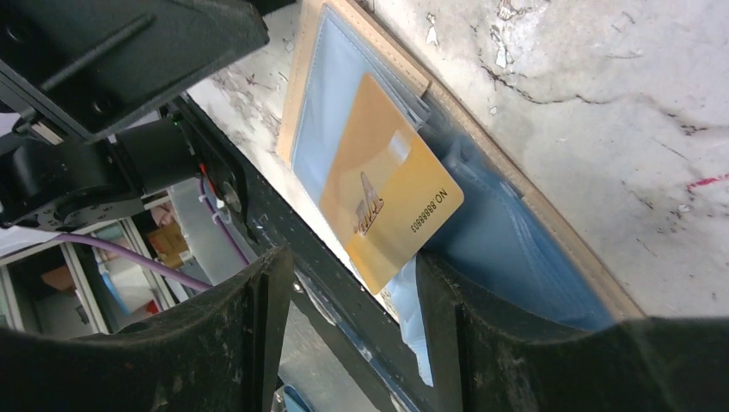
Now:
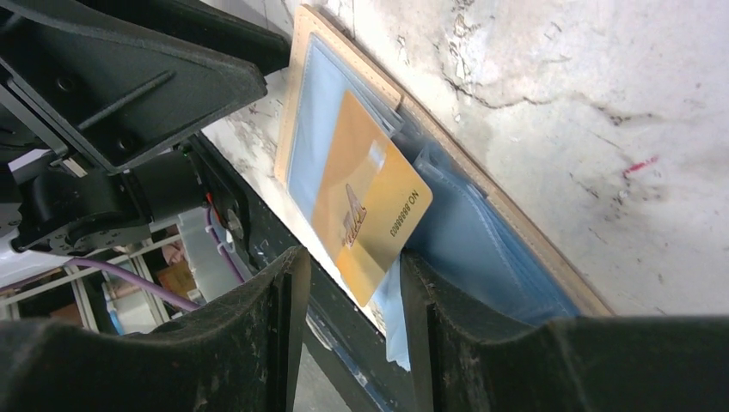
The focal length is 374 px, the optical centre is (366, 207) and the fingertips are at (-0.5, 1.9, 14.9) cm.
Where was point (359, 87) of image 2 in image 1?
[381, 70]
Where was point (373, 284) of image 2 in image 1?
[387, 275]
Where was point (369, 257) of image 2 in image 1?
[384, 248]
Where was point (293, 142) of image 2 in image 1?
[300, 123]
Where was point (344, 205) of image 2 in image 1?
[358, 193]
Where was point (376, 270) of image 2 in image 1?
[391, 262]
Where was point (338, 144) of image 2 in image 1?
[352, 130]
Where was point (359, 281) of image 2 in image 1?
[371, 269]
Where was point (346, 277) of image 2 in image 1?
[356, 263]
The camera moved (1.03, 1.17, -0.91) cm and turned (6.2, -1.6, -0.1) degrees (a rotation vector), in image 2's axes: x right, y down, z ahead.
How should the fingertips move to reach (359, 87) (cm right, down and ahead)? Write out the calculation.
In image 1: (381, 70)
Lens distortion: small
Corrected for the turn = (381, 70) rotated by (-6.2, 1.6, 0.1) degrees = (391, 114)
Shift in x = 391 - 359 = 32 px
Pixels from centre = 391 - 366 = 25 px
Depth = (focal length * move right - pixels from centre * move ahead) / shift = (374 * 1.03 - 25 * (-0.91)) / 32 = (385.22 - (-22.75)) / 32 = 407.97 / 32 = 12.7 cm
Right of the camera = (x - centre x) * depth / focal length = (359 - 366) * 12.7 / 374 = -0.2 cm
Down from the camera = (y - centre y) * depth / focal length = (87 - 207) * 12.7 / 374 = -4.1 cm
Offset = (right, down, depth) - fingertips = (-0.2, -4.1, 12.7) - (-0.5, 1.9, 14.9) = (0.3, -6.0, -2.2) cm
Between the fingers? no
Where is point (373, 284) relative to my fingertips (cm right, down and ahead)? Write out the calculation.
In image 1: (387, 275)
Lens distortion: small
Corrected for the turn = (387, 275) rotated by (-6.2, 1.6, 0.1) degrees = (398, 318)
Shift in y = 318 - 284 = 34 px
Pixels from centre = 318 - 207 = 111 px
Depth = (focal length * move down - pixels from centre * move ahead) / shift = (374 * 1.17 - 111 * (-0.91)) / 34 = (437.58 - (-101.01)) / 34 = 538.59 / 34 = 15.8 cm
Right of the camera = (x - centre x) * depth / focal length = (373 - 366) * 15.8 / 374 = 0.3 cm
Down from the camera = (y - centre y) * depth / focal length = (284 - 207) * 15.8 / 374 = 3.3 cm
Offset = (right, down, depth) - fingertips = (0.3, 3.3, 15.8) - (-0.5, 1.9, 14.9) = (0.8, 1.4, 0.9) cm
Between the fingers? maybe
